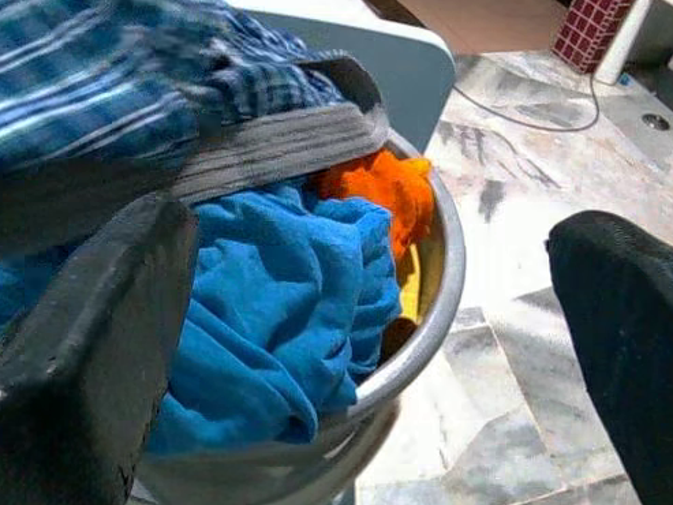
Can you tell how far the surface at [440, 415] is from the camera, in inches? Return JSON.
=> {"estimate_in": 37.4}
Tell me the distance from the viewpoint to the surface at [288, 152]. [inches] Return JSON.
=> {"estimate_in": 11.3}
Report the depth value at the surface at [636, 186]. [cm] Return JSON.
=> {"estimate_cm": 144.1}
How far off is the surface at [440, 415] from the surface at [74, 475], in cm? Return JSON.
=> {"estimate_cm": 94.2}
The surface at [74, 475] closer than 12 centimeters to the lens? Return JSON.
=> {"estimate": true}
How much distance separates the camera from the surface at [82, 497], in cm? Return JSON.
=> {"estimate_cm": 6.7}
